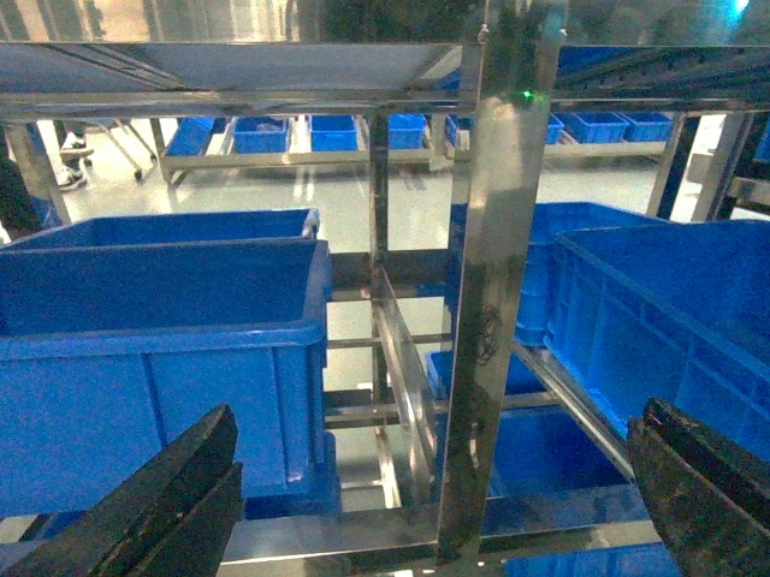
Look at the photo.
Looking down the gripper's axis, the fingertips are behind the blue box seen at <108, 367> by 8.8 inches.
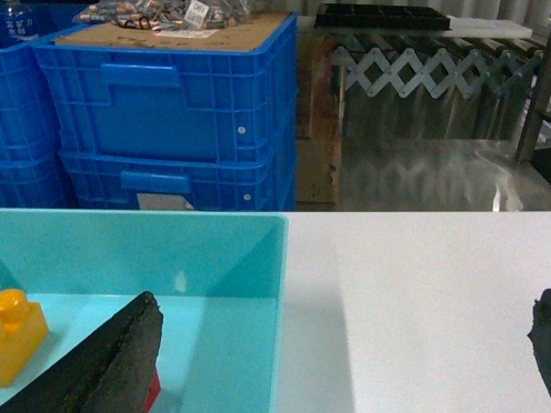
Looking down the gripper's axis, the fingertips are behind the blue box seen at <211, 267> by 10.7 inches.
